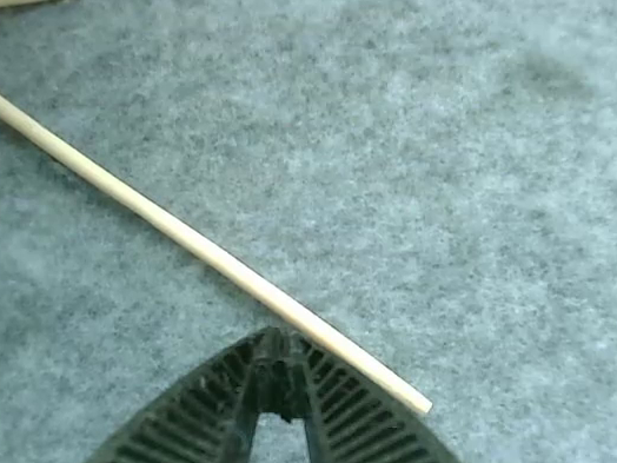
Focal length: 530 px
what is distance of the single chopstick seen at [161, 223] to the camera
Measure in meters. ~0.157 meters
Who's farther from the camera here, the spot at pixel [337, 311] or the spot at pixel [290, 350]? the spot at pixel [337, 311]
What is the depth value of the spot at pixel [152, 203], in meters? ~0.159 meters
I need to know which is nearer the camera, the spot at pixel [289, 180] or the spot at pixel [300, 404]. the spot at pixel [300, 404]
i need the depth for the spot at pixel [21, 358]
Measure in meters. ~0.151 meters
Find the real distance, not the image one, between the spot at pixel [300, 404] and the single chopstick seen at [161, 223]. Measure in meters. ~0.076 meters
